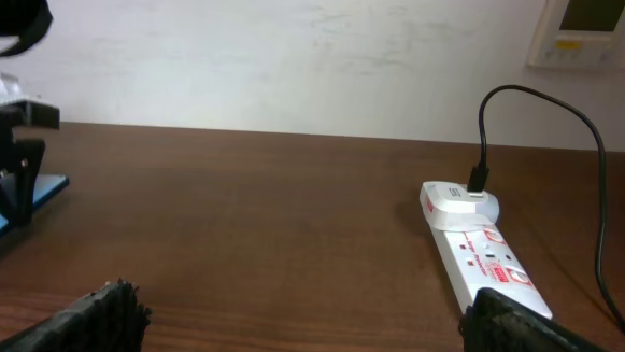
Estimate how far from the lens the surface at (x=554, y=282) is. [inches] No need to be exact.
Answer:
~13 in
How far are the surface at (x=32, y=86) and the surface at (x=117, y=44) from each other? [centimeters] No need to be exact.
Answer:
~19 cm
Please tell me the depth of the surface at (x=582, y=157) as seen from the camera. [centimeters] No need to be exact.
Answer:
~60 cm
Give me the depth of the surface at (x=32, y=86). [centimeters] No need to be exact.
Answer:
~60 cm
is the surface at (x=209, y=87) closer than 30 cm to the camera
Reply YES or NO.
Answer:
NO
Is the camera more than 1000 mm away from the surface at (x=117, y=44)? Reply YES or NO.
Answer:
NO
